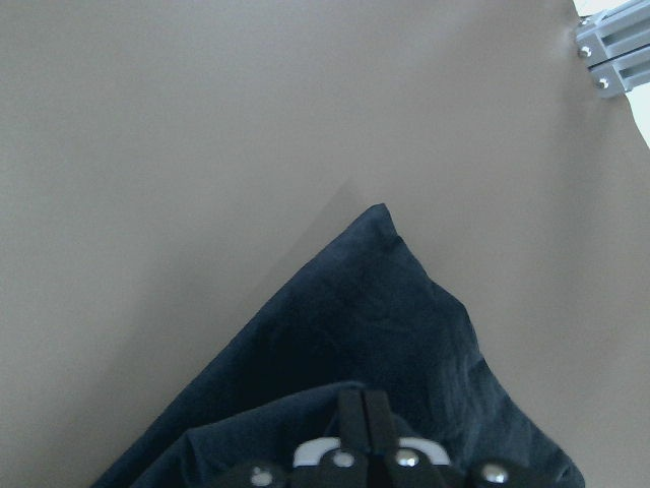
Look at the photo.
**What's the spatial distance between the point at 532,22 and the point at 28,70 (centimetres)? Answer in a sentence.**
The point at 28,70 lies at a distance from the point at 532,22 of about 37.8 cm.

**how far away is the point at 532,22 from the camera in this shot
Report lengths in centimetres. Answer in a sentence.**
The distance between the lens and the point at 532,22 is 40.0 cm.

**Which is farther from the spot the photo was taken from, the point at 393,419 or the point at 28,70? Answer in a sentence.**
Comparing the point at 28,70 and the point at 393,419, the more distant object is the point at 28,70.

**Is the point at 559,278 more remote from the camera than the point at 124,90? (Y/N)**
Y

